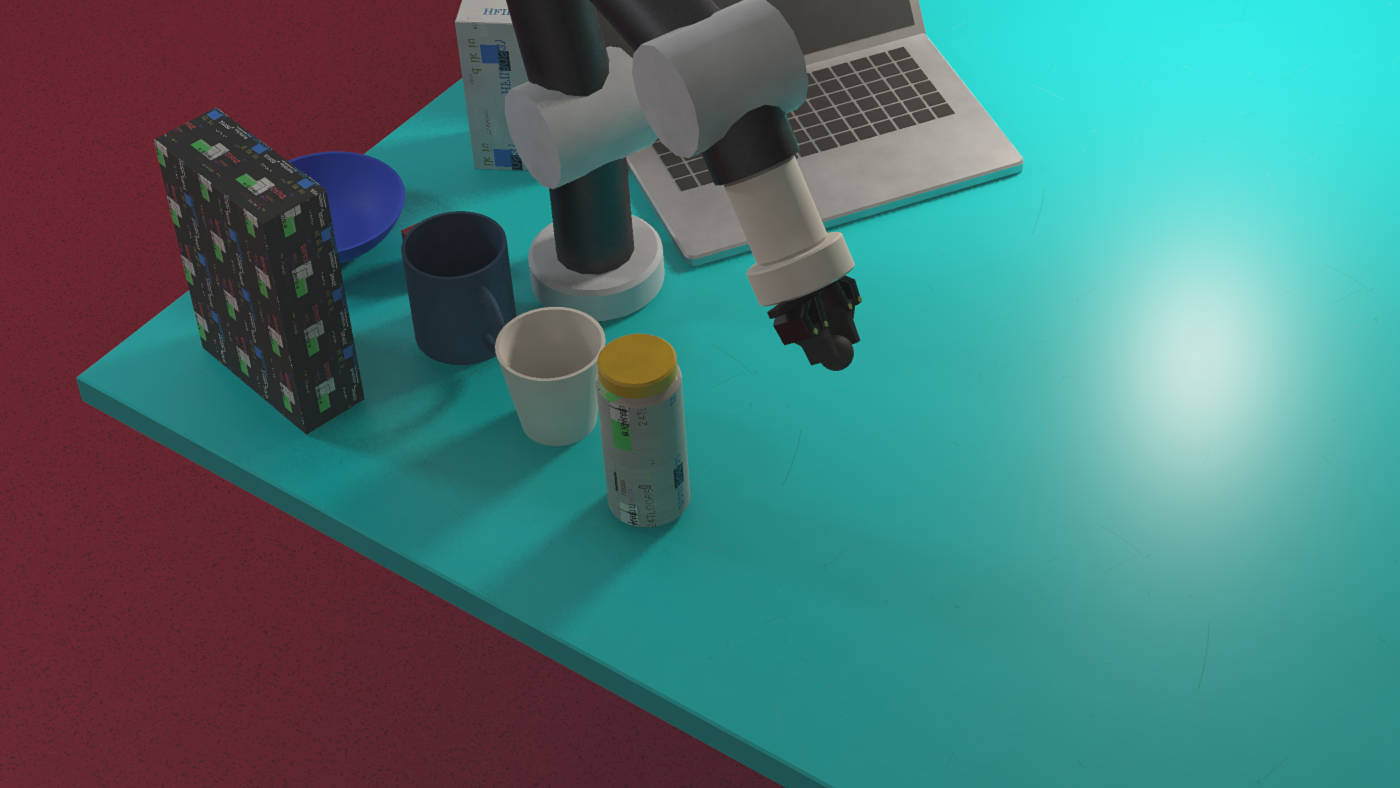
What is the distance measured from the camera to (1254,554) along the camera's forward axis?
205.4 centimetres

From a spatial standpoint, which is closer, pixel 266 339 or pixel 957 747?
pixel 957 747

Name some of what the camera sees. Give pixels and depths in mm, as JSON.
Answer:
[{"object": "box", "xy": [261, 268], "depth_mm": 2096}, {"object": "mug", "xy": [458, 286], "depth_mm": 2195}]

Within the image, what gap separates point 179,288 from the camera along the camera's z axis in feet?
10.74

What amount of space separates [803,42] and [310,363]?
0.61 m

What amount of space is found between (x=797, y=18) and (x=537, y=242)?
14.49 inches

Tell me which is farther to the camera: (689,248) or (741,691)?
(689,248)

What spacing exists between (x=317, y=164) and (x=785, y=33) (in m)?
0.63

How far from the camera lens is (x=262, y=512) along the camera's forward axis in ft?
9.81

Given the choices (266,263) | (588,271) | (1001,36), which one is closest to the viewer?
(266,263)

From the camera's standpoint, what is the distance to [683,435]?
2064 millimetres

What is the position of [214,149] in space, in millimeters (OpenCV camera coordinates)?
(-377, -190, 2120)

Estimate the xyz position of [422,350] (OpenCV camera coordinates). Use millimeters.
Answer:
(-230, -36, 2266)

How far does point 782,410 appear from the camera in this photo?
219.4cm

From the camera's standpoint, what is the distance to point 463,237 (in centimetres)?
226.7

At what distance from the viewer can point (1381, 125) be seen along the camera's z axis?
7.952 ft

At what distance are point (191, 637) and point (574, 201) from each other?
0.87 m

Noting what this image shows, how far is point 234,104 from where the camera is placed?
11.607 ft
